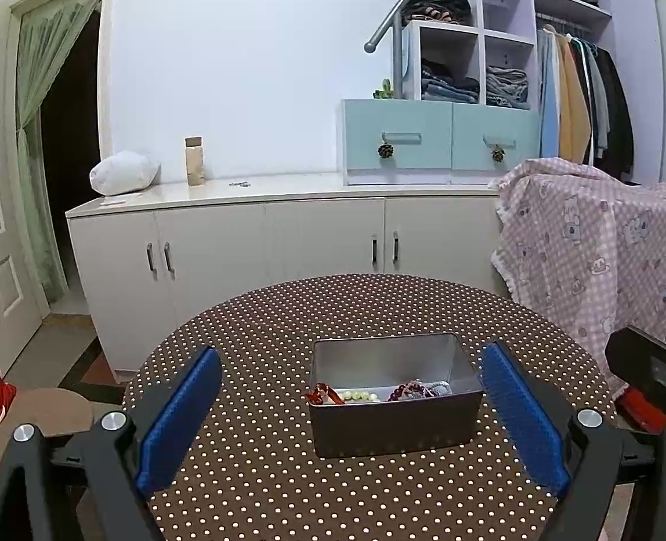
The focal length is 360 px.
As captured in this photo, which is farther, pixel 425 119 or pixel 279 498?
pixel 425 119

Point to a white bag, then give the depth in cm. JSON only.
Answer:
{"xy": [123, 172], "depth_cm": 123.7}

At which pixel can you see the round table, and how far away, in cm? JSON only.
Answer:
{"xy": [350, 540], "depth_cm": 20.4}

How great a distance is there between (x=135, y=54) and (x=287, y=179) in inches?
38.37

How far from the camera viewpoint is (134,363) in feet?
4.189

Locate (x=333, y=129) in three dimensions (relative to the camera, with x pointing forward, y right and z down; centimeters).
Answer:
(141.9, -0.3, -58.8)

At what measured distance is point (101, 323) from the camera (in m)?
1.196

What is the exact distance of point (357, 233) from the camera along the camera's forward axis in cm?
111.9

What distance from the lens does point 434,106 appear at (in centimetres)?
106.9

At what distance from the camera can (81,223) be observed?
104.1 centimetres

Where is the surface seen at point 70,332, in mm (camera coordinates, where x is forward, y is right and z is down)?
(1650, -1527, 383)

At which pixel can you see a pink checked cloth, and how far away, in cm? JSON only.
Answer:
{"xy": [611, 250], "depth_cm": 67.6}

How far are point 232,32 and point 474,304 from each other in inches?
56.33

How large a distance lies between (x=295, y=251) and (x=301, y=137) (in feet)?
1.896

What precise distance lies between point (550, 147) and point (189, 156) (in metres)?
1.383

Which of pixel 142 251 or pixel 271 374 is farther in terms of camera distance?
pixel 142 251

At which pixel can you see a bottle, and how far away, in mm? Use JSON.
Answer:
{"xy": [194, 160], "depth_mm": 1317}

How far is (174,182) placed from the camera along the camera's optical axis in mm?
1467

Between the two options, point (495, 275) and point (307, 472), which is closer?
point (307, 472)

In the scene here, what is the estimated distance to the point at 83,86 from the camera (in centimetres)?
148.8

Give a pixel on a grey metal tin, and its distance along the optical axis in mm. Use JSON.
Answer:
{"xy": [396, 427], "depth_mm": 267}

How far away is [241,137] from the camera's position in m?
1.413
